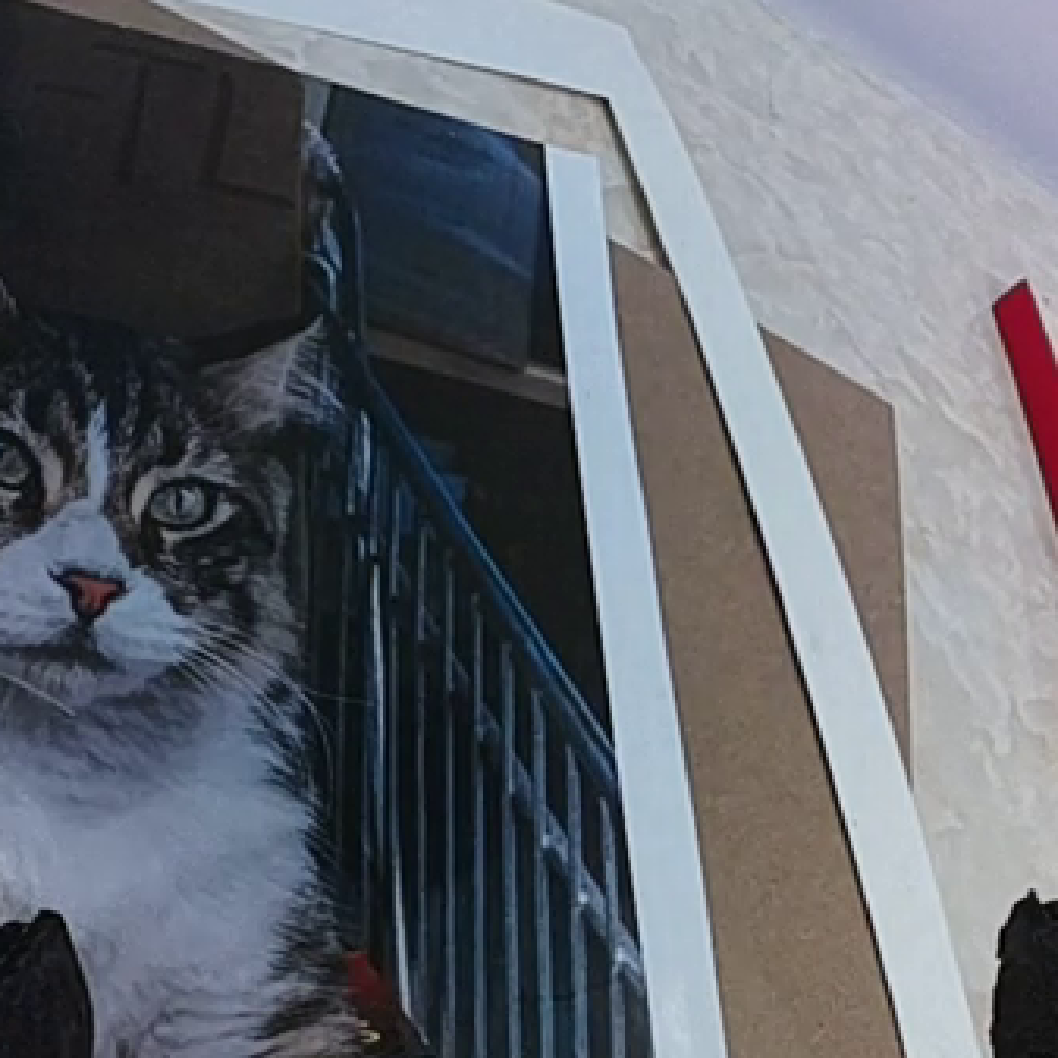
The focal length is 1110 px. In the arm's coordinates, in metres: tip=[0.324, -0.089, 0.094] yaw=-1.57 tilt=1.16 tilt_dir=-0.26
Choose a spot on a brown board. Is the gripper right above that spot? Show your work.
Brown board: pixel (723, 723)
Spot straight below the gripper: (269, 1046)
Error right in the picture ≈ 0.094 m
Error up in the picture ≈ 0.072 m
Picture right, in the arm's axes = (cos(yaw), sin(yaw)) = (cos(-1.57), sin(-1.57)) = (0.001, -1.000)
Picture up, in the arm's axes = (-sin(yaw), cos(yaw)) = (1.000, 0.001)
Move = error right × picture right + error up × picture up = 0.094 × (0.001, -1.000) + 0.072 × (1.000, 0.001) = (0.072, -0.094) m
Target = tip + move = (0.324, -0.089) + (0.072, -0.094) = (0.396, -0.183) m
Length of the move = √(0.072² + (-0.094)²) = 0.118 m
Lined up (within 0.02 m)? 0.118 ≥ 0.02, so no
